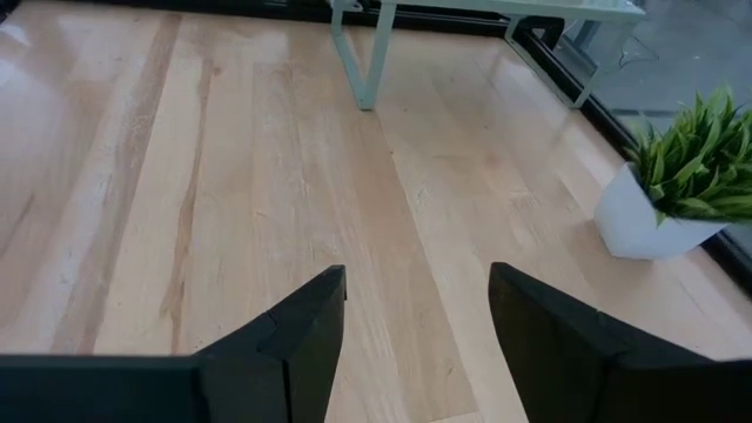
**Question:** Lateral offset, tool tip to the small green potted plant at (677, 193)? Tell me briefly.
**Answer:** Approximately 21.6 centimetres to the right.

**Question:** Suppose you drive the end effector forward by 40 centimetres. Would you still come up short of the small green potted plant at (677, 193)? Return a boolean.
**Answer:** false

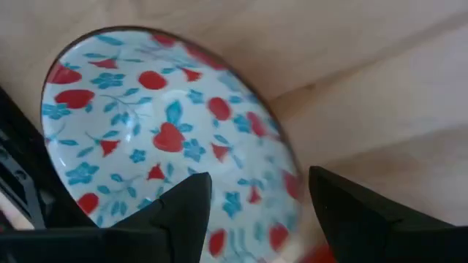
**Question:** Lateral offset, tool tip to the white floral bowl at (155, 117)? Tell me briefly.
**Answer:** Approximately 6.2 centimetres to the left.

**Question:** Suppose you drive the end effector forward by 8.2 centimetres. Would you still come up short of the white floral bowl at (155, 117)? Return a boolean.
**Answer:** false

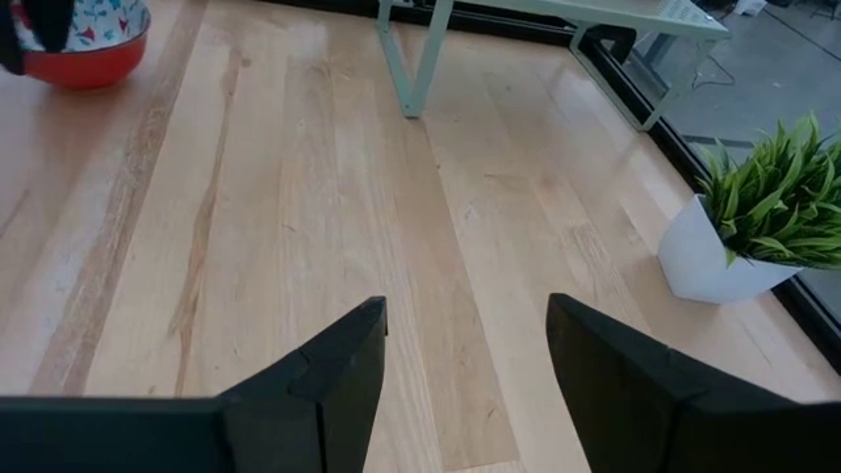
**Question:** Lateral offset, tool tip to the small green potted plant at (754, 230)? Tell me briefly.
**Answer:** Approximately 21.7 centimetres to the right.

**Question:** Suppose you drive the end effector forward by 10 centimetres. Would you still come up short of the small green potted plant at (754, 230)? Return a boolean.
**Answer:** true

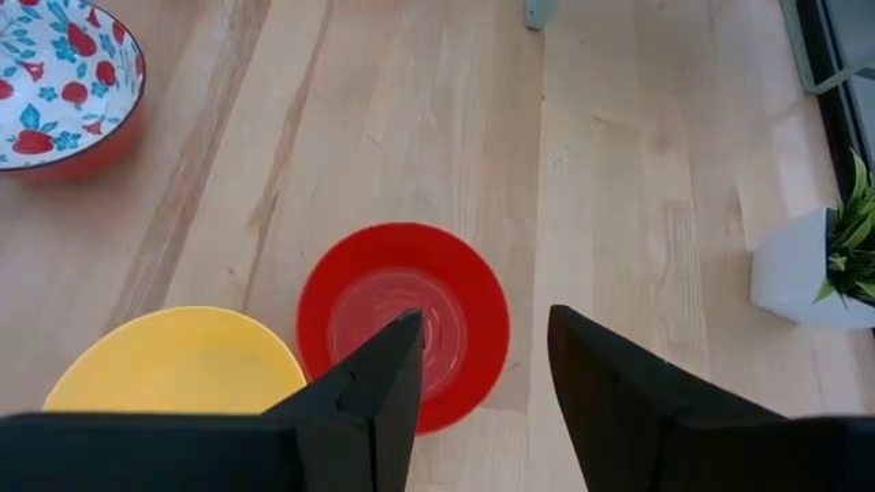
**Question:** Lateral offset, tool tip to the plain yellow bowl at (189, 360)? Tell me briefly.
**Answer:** Approximately 15.1 centimetres to the left.

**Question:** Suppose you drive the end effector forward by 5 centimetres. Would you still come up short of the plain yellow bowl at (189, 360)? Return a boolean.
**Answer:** true

